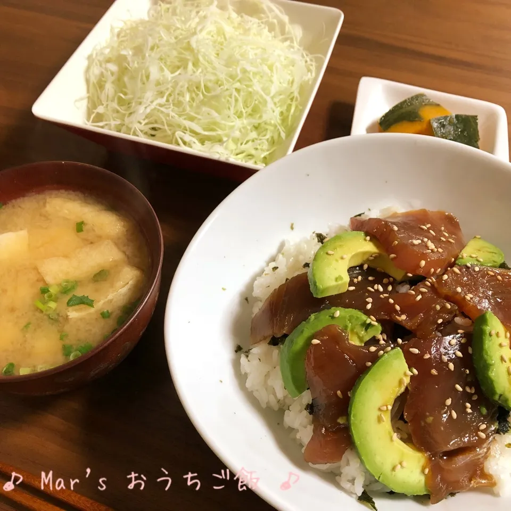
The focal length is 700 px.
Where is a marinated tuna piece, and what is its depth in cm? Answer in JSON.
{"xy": [357, 298], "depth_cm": 32.5}
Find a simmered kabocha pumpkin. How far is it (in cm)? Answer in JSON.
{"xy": [412, 116], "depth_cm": 43.1}
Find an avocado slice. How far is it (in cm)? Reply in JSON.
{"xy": [380, 429], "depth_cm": 28.8}
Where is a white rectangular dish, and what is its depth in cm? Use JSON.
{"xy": [397, 92], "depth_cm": 46.3}
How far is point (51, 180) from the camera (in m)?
0.370
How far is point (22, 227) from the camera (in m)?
0.369
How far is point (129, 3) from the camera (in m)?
0.480
